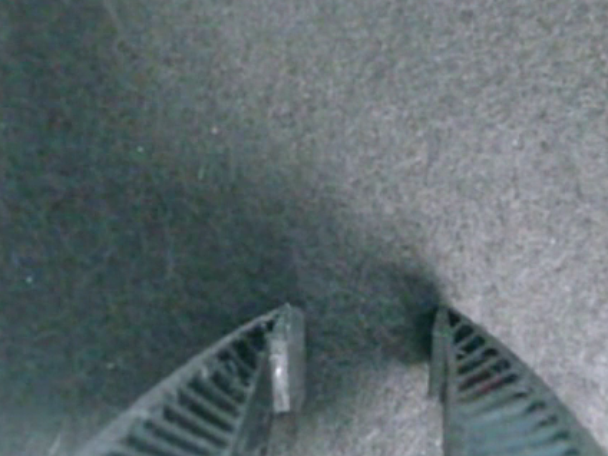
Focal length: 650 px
(1) Distance of the surface at column 346, row 215 from the lens, in meters? Digits only.
Solution: 0.124
(2) Distance between the surface at column 554, row 125 and the surface at column 346, row 215 please
In meters, please. Digits only.
Solution: 0.043
(3) In the actual world, the surface at column 483, row 227 is how far from the surface at column 399, row 42, in meters? Digits only.
Solution: 0.039
(4) Measure how far the surface at column 171, row 271 and the surface at column 255, row 323 are from each other. In meters, please. Digits only.
Solution: 0.021
(5) Please report the distance between the lens and the surface at column 171, row 271. In meters, please. Digits only.
Solution: 0.129
(6) How far back from the lens is the surface at column 399, row 42, in meters? Digits only.
Solution: 0.123
